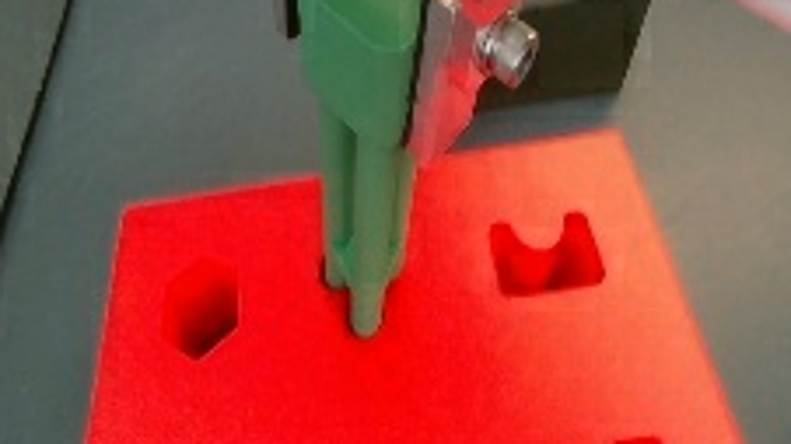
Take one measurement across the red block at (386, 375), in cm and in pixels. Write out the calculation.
True span: about 23.1 cm
Edges: (99, 375), (712, 375)
Apparent span = 712 - 99 = 613 px
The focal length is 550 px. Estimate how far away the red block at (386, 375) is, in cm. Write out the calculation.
Depth = focal length * true span / apparent span = 550 * 23.1 / 613 = 20.7 cm
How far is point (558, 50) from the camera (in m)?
0.304
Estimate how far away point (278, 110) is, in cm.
34.5
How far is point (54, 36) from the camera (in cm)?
40.4
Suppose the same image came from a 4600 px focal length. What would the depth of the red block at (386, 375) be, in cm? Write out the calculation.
Depth = focal length * true span / apparent span = 4600 * 23.1 / 613 = 173.3 cm
